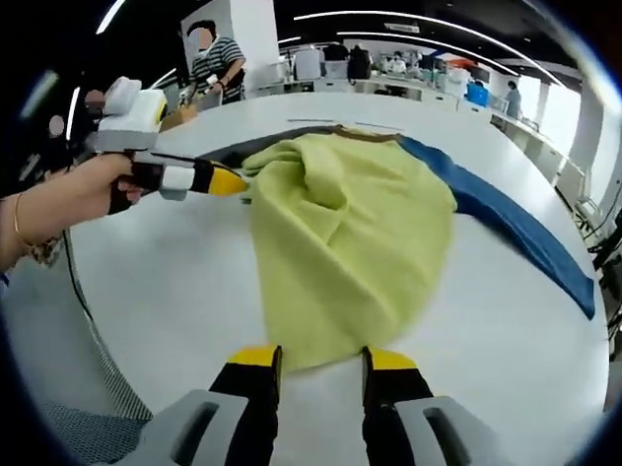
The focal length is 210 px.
(1) When you look at this picture and think about how far things are from the camera, which would you say is nearer, the point at column 417, row 365 or the point at column 195, row 338?
Solution: The point at column 417, row 365
(2) Which one is more distant from the lens: the point at column 140, row 219 or the point at column 415, row 216?
Solution: The point at column 140, row 219
(3) Estimate depth: the point at column 183, row 111. Use millimetres.
Solution: 979 millimeters
(4) Estimate, in the real 3D scene, the distance from the point at column 195, row 338 to the point at column 468, row 317. Use millimetres.
Solution: 195 millimeters
(5) camera to the point at column 402, row 192 distance pls
Use millimetres.
Solution: 209 millimeters
(6) From the camera, how far is the point at column 468, row 317? Use millimetres.
Solution: 104 millimeters
(7) How far are the point at column 415, row 216 and the point at column 140, row 219 from each other? Use millimetres.
Solution: 384 millimeters
